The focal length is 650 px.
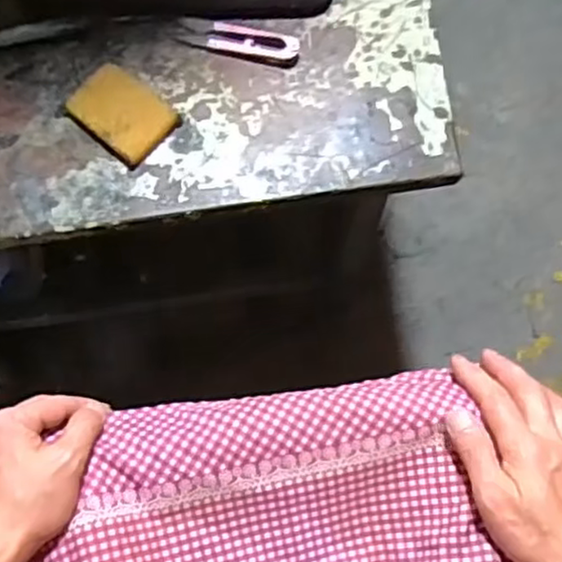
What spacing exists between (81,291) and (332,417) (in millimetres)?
558

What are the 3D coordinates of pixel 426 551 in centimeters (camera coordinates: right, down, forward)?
(9.1, 17.1, 38.6)

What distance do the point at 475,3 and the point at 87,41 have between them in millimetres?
657

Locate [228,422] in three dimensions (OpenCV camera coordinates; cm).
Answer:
(-3.3, 9.0, 39.2)

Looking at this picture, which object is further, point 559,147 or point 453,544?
point 559,147

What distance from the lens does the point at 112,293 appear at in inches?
34.33

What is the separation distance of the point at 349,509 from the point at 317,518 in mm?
21

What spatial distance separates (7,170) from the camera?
506 millimetres

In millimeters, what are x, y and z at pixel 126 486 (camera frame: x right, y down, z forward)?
(-96, 126, 376)

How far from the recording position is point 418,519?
1.288 feet

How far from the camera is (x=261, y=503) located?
38.7cm

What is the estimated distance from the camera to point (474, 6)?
1021 mm

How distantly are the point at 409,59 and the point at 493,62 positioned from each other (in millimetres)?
519

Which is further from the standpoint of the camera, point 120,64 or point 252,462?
point 120,64

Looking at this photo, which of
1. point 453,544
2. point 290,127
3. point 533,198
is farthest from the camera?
point 533,198

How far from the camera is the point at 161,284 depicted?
34.83 inches

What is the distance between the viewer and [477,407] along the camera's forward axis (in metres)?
0.40

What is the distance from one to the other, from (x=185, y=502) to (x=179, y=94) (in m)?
0.31

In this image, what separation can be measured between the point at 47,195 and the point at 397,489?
32.9 centimetres

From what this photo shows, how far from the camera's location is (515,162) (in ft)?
3.24

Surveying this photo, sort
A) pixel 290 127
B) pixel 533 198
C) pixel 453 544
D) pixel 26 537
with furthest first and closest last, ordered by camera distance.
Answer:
pixel 533 198 → pixel 290 127 → pixel 453 544 → pixel 26 537

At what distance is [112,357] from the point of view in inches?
34.46
